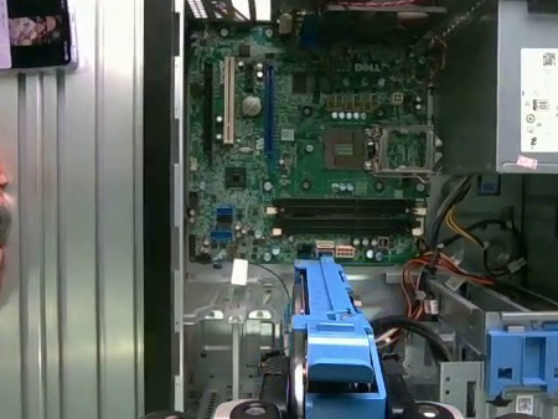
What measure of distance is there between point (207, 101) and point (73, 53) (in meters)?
0.147

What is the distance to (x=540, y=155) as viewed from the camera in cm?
36.0

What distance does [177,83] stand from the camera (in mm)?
345

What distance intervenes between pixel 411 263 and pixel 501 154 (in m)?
0.166

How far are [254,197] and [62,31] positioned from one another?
257mm

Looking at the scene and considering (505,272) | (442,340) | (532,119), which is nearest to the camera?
(532,119)

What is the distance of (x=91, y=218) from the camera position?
20.39 inches

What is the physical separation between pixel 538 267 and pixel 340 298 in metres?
0.363

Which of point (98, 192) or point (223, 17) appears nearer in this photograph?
point (223, 17)

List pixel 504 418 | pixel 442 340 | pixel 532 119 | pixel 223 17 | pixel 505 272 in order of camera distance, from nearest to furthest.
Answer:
1. pixel 504 418
2. pixel 532 119
3. pixel 442 340
4. pixel 223 17
5. pixel 505 272

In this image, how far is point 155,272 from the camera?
0.347 m

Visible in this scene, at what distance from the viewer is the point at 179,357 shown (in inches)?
14.03

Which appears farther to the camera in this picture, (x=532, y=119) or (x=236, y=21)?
(x=236, y=21)

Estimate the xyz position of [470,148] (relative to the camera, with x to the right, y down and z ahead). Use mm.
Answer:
(163, -52, 409)

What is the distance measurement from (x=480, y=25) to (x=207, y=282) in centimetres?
34.7

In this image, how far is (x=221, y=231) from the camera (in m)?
0.499

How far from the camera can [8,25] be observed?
0.493m

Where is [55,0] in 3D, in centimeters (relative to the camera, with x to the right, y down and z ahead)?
(-22.6, -21.1, 49.0)

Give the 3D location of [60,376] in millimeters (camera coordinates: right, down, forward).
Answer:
(-231, 176, 528)

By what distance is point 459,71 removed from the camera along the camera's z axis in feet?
1.419

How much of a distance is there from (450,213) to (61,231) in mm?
399

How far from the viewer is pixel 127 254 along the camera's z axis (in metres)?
0.521

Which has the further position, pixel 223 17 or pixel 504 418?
pixel 223 17
